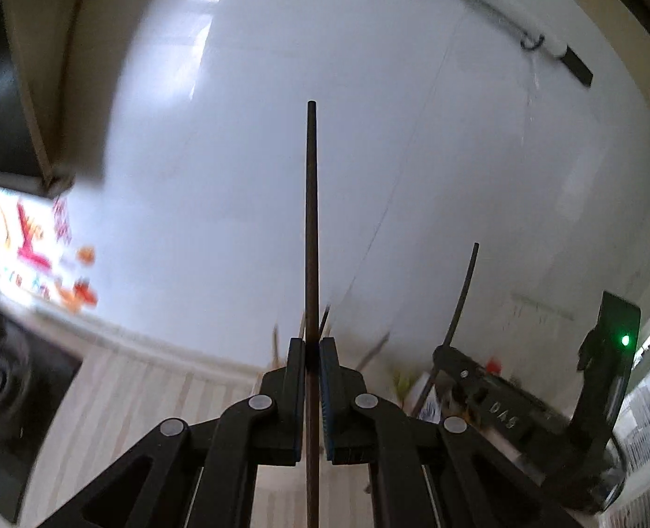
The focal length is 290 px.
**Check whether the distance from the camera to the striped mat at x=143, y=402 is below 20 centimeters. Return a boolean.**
False

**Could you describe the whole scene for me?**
A black two-fingered gripper holds a thin dark brown stick upright in front of a glossy pale wall. Below it is a light striped surface, with a black appliance at the lower left and colourful decorations on the wall above that. On the right there is another black device with a green light, next to some printed paper.

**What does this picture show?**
It shows a black gripper holding a slim dark stick upright in what looks like a kitchen, with a shiny pale wall behind it.

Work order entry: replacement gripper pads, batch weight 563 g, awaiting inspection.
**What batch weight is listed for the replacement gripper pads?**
563 g

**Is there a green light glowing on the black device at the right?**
Yes, it's glowing green.

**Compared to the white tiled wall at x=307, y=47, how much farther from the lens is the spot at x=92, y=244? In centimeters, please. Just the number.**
11.6

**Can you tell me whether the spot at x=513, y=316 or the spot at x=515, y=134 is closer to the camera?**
spot at x=515, y=134

